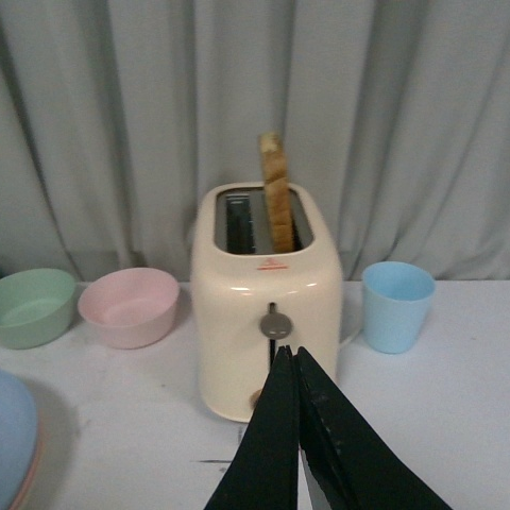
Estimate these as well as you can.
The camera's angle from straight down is 59 deg.
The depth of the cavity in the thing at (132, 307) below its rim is 4.3 centimeters.
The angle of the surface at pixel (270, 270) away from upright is 88 deg.
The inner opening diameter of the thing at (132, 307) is 11.1 centimeters.
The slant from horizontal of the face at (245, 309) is 76 deg.
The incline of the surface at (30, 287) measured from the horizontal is 68 deg.
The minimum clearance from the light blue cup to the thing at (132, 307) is 21.0 centimeters.
